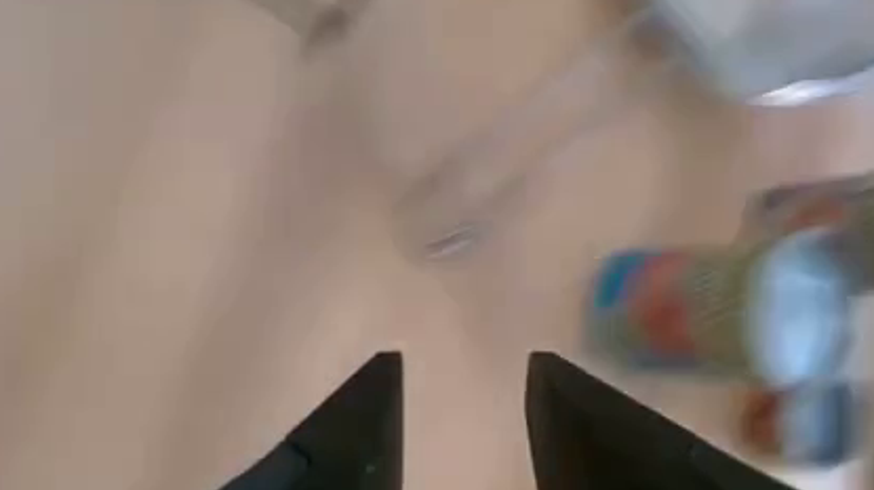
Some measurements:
Question: Okay, and how long is the can at pixel x=717, y=312?
Answer: 11.7 centimetres

Question: Could you tell me the width of the can at pixel x=717, y=312?
Answer: 5.5 centimetres

